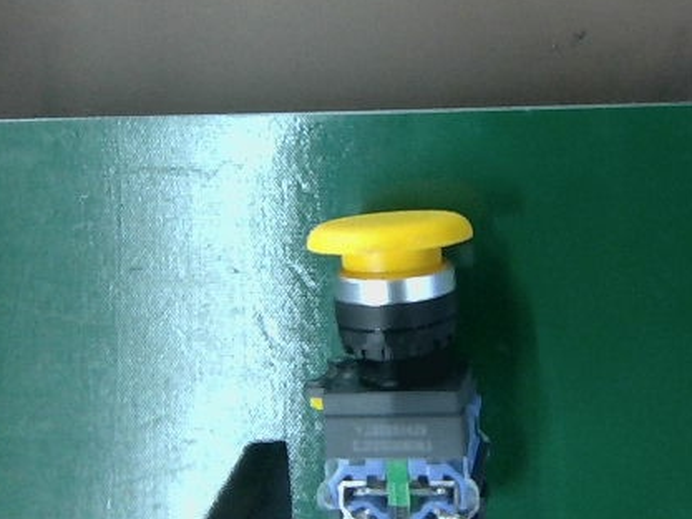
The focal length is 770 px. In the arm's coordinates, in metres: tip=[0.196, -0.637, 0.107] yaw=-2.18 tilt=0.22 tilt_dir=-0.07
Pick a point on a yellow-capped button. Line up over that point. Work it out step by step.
Yellow-capped button: at (399, 242)
Going straight down, the gripper lands at: (527, 411)
Gap right in the image ≈ -0.027 m
Gap up in the image ≈ 0.044 m
Image right, in the arm's axes = (cos(yaw), sin(yaw)) = (cos(-2.18), sin(-2.18)) = (-0.572, -0.820)
Image up, in the arm's axes = (-sin(yaw), cos(yaw)) = (0.820, -0.572)
Move = gap right · image right + gap up · image up = -0.027 · (-0.572, -0.820) + 0.044 · (0.820, -0.572) = (0.052, -0.003) m
Target = tip + move = (0.196, -0.637) + (0.052, -0.003) = (0.248, -0.640) m
Length of the move = √(0.052² + (-0.003)²) = 0.052 m
Lined up to begin with (within 0.02 m)? 0.052 ≥ 0.02, so no
